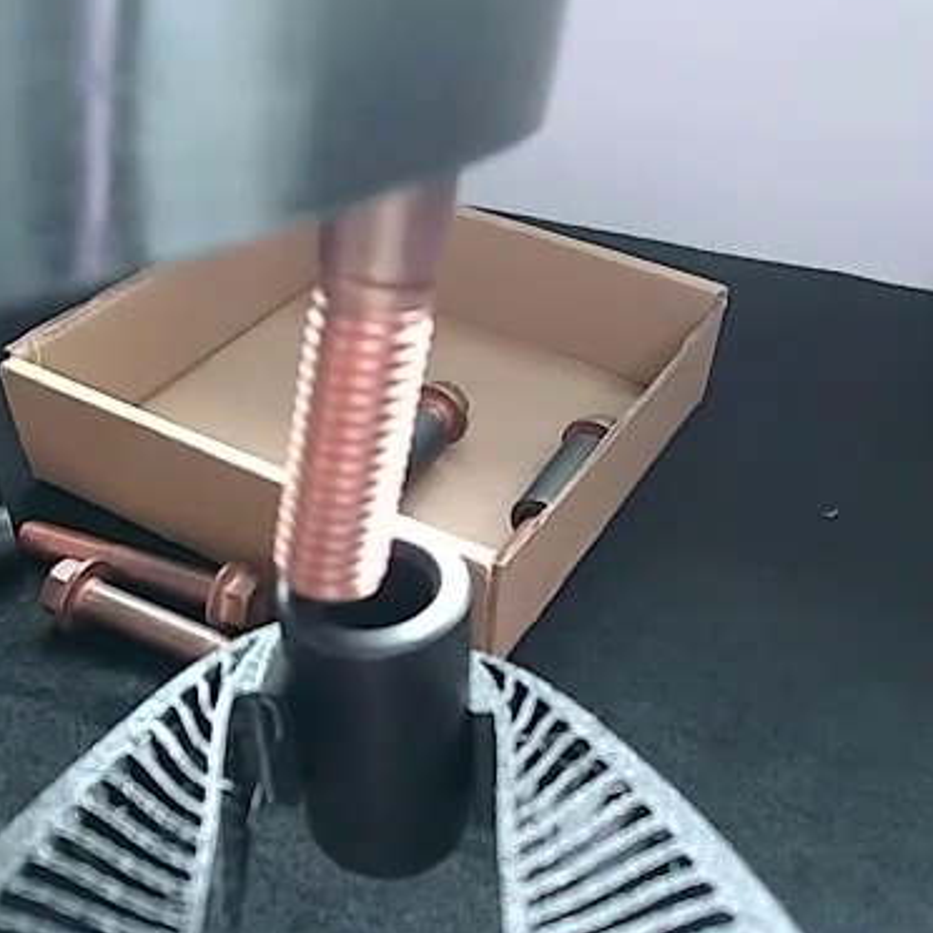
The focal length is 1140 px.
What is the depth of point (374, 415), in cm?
9.9
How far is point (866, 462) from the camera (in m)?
0.363
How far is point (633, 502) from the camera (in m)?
0.347
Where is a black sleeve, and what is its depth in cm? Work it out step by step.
Location: (379, 756)
Edge pixels: (287, 714), (467, 708)
Size in pixels = sqrt((467 - 287)**2 + (714 - 708)**2) = 180 px
Actual size ~ 1.9 cm
Depth = focal length * actual size / size in pixels = 1140 * 1.9 / 180 = 12.0 cm
